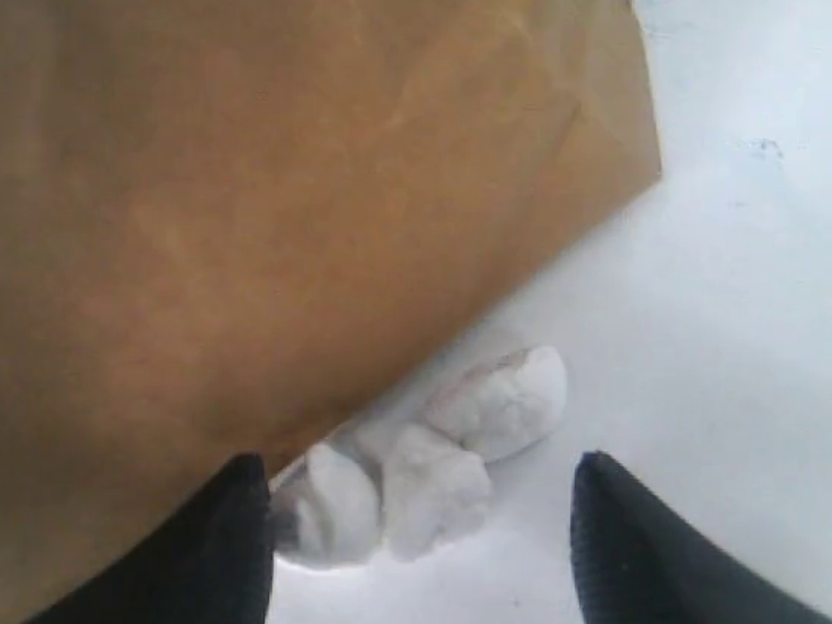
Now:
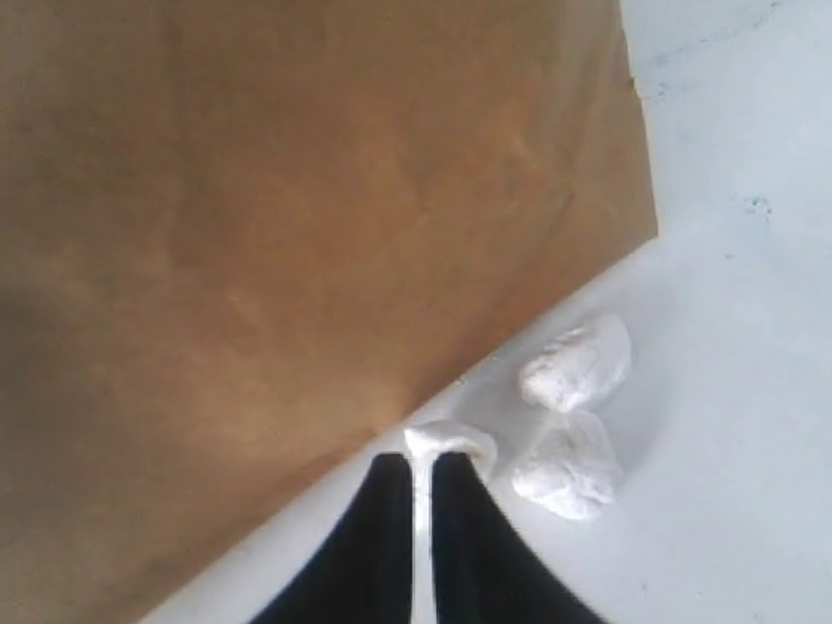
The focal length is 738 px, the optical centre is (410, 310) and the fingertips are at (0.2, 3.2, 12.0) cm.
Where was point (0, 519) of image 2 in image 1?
out of view
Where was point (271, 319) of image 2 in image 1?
[197, 254]
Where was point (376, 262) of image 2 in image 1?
[339, 177]
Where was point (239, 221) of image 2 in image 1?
[143, 97]
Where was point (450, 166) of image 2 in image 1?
[435, 41]
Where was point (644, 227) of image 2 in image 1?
[650, 166]
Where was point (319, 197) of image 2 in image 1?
[258, 70]
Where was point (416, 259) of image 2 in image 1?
[390, 176]
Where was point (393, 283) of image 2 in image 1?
[361, 210]
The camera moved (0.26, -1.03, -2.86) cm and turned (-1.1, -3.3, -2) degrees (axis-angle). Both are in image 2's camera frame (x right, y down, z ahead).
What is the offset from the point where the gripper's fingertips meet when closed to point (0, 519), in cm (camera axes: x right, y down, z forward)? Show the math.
Match in image 1: out of view, so can't triangulate
Depth ≈ 10.4 cm
Right of the camera = (x - centre x) * depth / focal length = (0 - 410) * 10.4 / 738 = -5.8 cm
Down from the camera = (y - centre y) * depth / focal length = (519 - 310) * 10.4 / 738 = 2.9 cm
From the fingertips = (right, down, depth) - fingertips = (-5.8, 2.9, 10.4) - (0.2, 3.2, 12.0) = (-6.0, -0.3, -1.6) cm
Between the fingers? no
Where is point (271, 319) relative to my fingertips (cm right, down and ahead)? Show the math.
Match in image 1: (197, 254)
Lens distortion: small
Without the rotation = (197, 254) rotated by (1.1, 3.3, 2) degrees = (244, 234)
Disparity in y = 234 - 319 = -85 px
Pixels from centre = 234 - 310 = -76 px
Depth = (focal length * move down - pixels from centre * move ahead) / disparity = (738 * (-1.03) - (-76) * (-2.86)) / (-85) = (-760.14 - 217.36) / (-85) = -977.5 / (-85) = 11.5 cm
Right of the camera = (x - centre x) * depth / focal length = (271 - 410) * 11.5 / 738 = -2.2 cm
Down from the camera = (y - centre y) * depth / focal length = (319 - 310) * 11.5 / 738 = 0.1 cm
From the fingertips = (right, down, depth) - fingertips = (-2.2, 0.1, 11.5) - (0.2, 3.2, 12.0) = (-2.4, -3.1, -0.5) cm
Between the fingers? no
